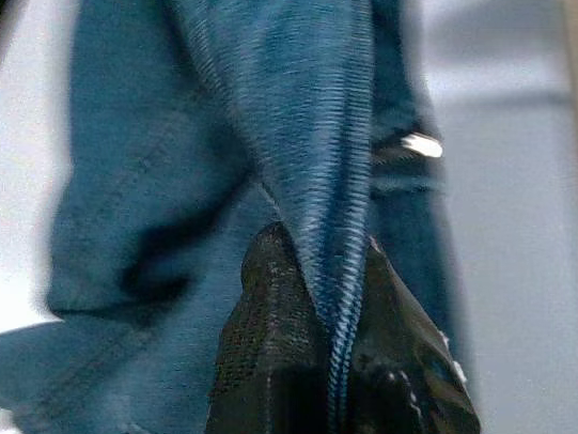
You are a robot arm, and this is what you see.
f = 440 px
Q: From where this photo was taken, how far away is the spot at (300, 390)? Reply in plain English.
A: Close to 2.2 inches.
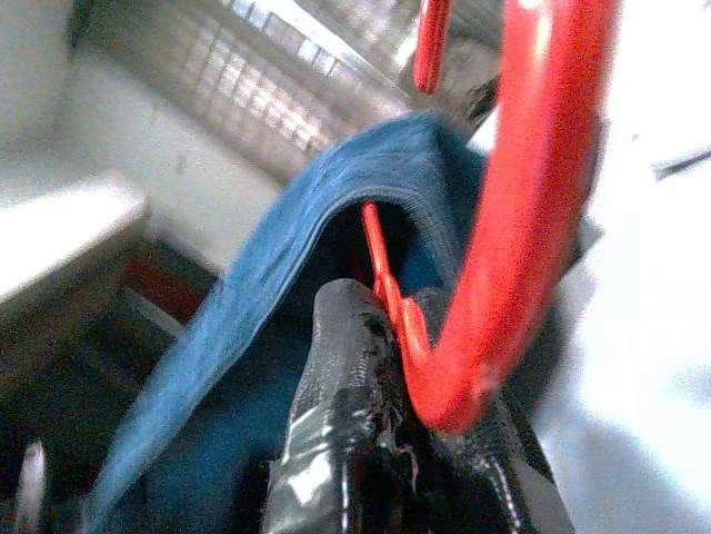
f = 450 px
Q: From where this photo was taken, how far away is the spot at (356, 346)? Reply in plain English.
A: Close to 2.6 inches.
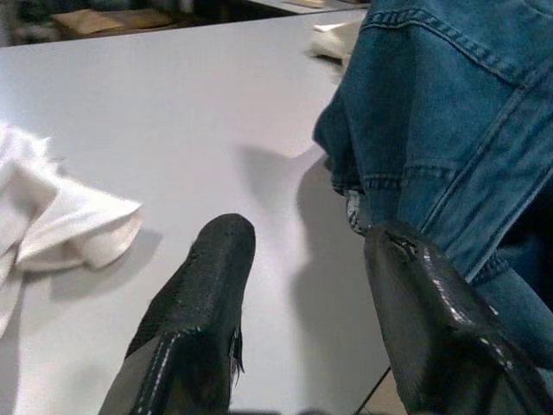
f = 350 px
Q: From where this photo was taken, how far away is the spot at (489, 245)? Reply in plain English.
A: Close to 6.9 inches.
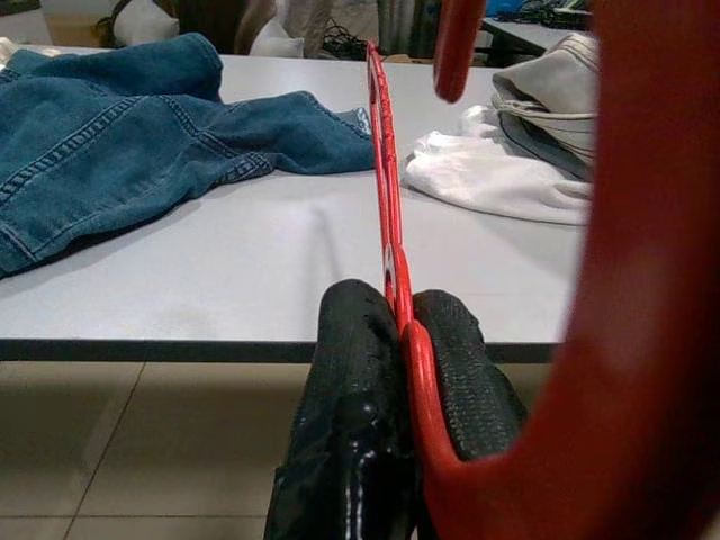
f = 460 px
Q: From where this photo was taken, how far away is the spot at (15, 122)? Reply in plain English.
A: Close to 12.5 inches.
